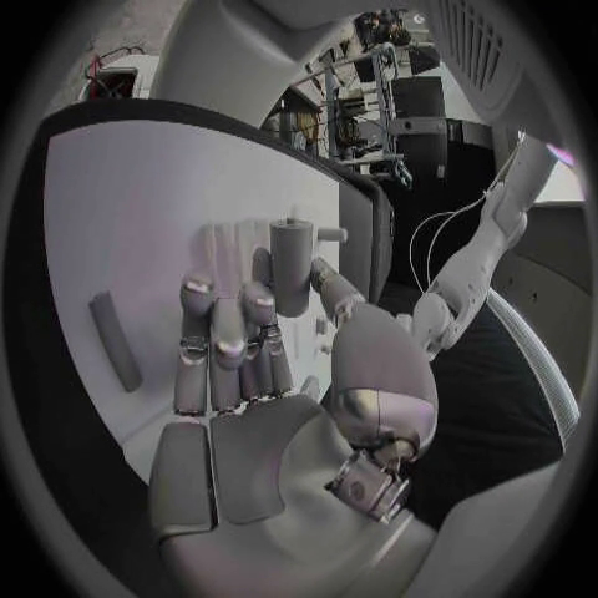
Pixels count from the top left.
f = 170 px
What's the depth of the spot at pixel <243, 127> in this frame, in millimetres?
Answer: Estimated at 124 millimetres.
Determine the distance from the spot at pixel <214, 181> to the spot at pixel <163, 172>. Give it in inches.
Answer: It comes to 1.7 inches.
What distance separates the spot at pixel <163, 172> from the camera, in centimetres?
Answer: Estimated at 8.0 centimetres.
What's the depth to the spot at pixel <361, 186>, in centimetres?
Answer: Approximately 84.3 centimetres.
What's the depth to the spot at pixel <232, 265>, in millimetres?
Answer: Estimated at 140 millimetres.
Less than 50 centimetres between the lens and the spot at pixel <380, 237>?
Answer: Nope.
